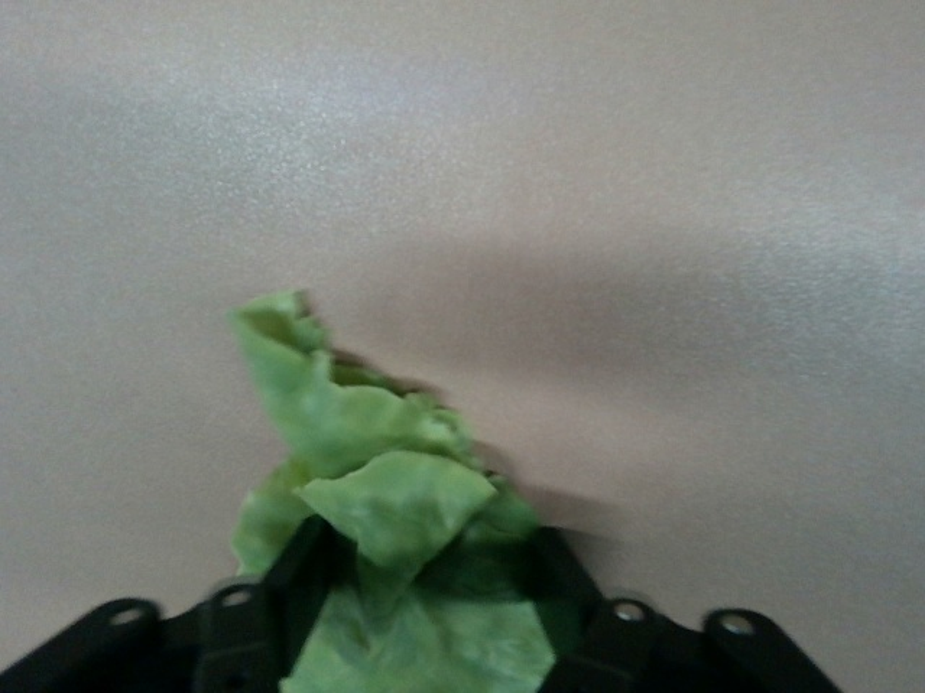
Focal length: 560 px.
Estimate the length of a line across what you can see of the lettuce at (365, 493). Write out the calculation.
Real size ≈ 7.1 cm
Opposite edges: (250, 493), (515, 493)
Size in the image = 515 - 250 = 265 px
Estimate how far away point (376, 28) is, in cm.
12.5
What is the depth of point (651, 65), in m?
0.122
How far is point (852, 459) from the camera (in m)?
0.138
